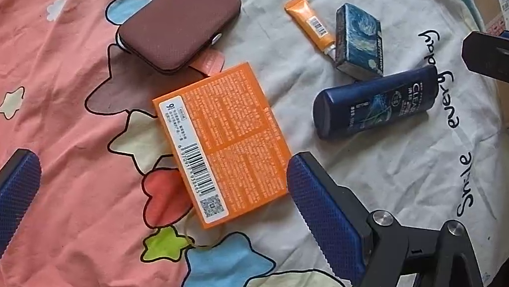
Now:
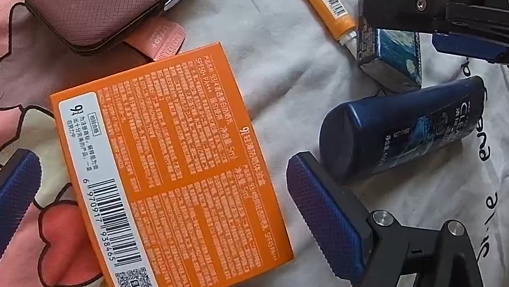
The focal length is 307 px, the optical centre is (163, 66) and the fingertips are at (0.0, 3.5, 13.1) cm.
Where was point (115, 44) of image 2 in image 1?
[185, 67]
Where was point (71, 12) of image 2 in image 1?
[158, 49]
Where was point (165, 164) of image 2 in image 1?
[224, 131]
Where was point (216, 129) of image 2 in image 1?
[250, 110]
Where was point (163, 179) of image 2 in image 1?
[224, 140]
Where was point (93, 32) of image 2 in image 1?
[173, 61]
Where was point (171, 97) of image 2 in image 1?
[223, 94]
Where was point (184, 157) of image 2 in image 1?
[234, 127]
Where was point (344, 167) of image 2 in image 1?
[327, 130]
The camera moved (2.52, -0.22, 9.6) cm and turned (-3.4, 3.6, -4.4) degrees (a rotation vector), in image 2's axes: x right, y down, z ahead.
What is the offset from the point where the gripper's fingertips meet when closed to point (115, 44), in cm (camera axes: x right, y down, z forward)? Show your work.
In image 1: (185, 67)
Lens distortion: small
Corrected for the turn = (185, 67) rotated by (3.4, -3.6, 4.4) degrees = (166, 50)
Disparity in x = 166 - 115 = 51 px
Pixels from centre = 166 - 163 = 3 px
Depth = (focal length · move right - pixels from centre · move ahead) / disparity = (307 · 2.52 - 3 · 9.6) / 51 = (773.64 - 28.8) / 51 = 744.84 / 51 = 14.6 cm
Right of the camera = (x - centre x) · depth / focal length = (115 - 163) · 14.6 / 307 = -2.3 cm
Down from the camera = (y - centre y) · depth / focal length = (44 - 66) · 14.6 / 307 = -1.0 cm
From the fingertips = (right, down, depth) - fingertips = (-2.3, -1.0, 14.6) - (0.0, 3.5, 13.1) = (-2.3, -4.5, 1.5) cm
Between the fingers? no
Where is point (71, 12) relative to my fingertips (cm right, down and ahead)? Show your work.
In image 1: (158, 49)
Lens distortion: small
Corrected for the turn = (158, 49) rotated by (3.4, -3.6, 4.4) degrees = (141, 29)
Disparity in x = 141 - 71 = 70 px
Pixels from centre = 141 - 163 = -22 px
Depth = (focal length · move right - pixels from centre · move ahead) / disparity = (307 · 2.52 - (-22) · 9.6) / 70 = (773.64 - (-211.2)) / 70 = 984.84 / 70 = 14.1 cm
Right of the camera ≈ -4.4 cm
Down from the camera ≈ -2.6 cm
From the fingertips = (right, down, depth) - fingertips = (-4.4, -2.6, 14.1) - (0.0, 3.5, 13.1) = (-4.4, -6.1, 1.0) cm
Between the fingers? no
